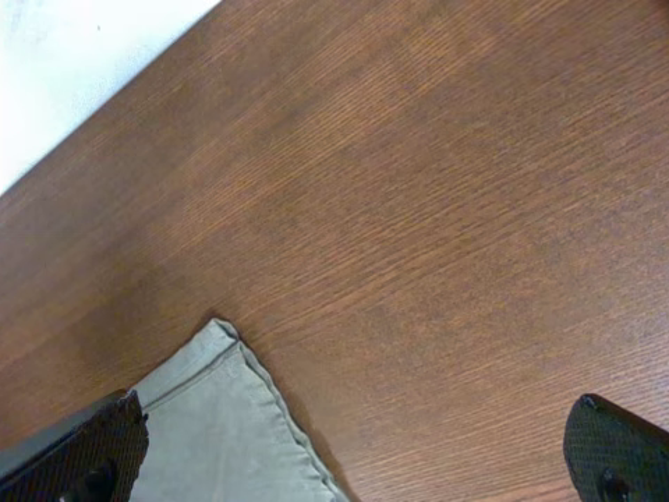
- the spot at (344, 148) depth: 30.8 centimetres
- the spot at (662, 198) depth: 23.6 centimetres
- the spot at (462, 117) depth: 27.6 centimetres
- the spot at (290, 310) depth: 33.0 centimetres
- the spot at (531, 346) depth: 26.6 centimetres
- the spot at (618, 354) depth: 24.7 centimetres
